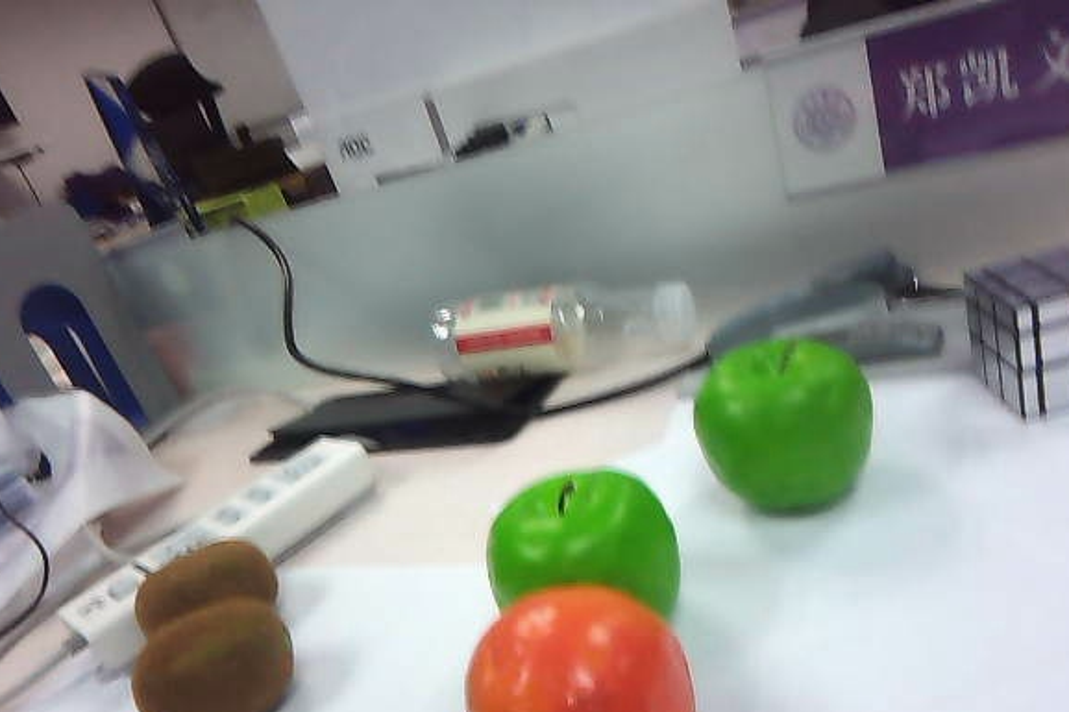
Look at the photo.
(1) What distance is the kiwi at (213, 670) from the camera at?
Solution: 37.6 cm.
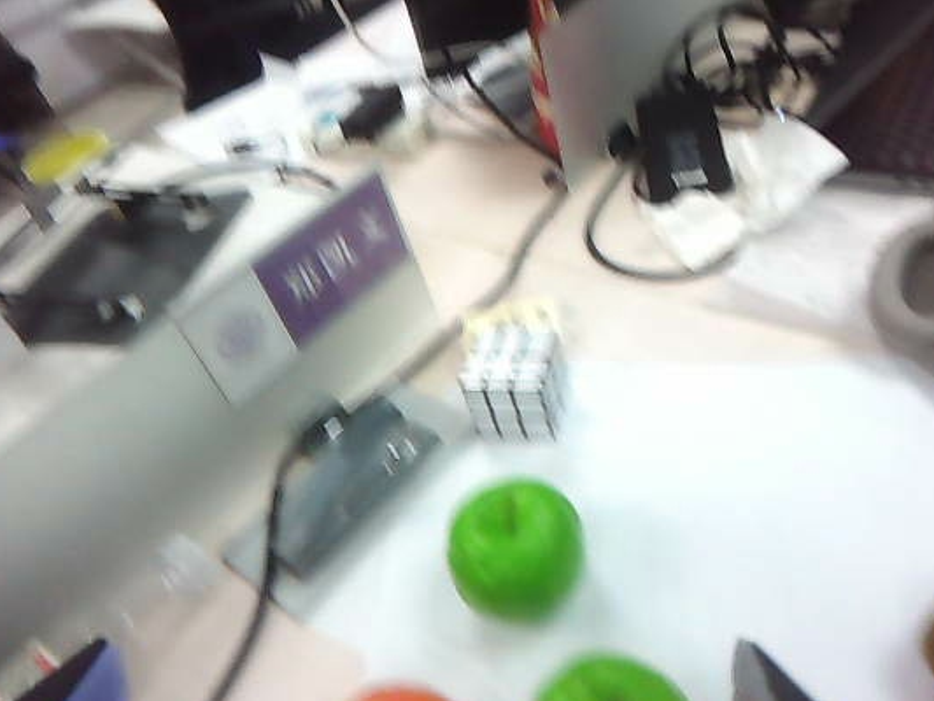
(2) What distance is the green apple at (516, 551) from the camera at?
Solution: 42.3 cm.
